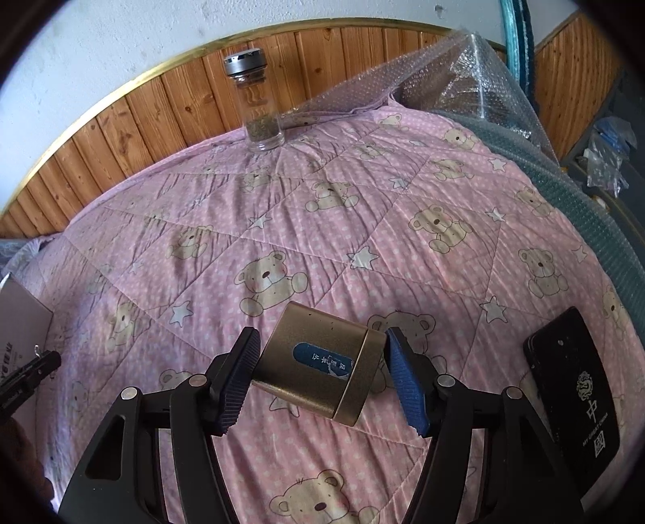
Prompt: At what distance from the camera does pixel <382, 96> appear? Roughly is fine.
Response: Roughly 44 centimeters from the viewpoint.

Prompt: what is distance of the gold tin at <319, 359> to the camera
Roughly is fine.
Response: Looks like 11 centimeters.

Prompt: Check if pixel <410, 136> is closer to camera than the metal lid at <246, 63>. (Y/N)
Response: N

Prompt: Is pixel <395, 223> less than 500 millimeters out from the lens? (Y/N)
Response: Y

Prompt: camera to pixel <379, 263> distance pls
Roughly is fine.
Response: The depth is 20 centimeters.

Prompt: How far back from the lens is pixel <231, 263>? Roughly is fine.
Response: The depth is 23 centimeters.

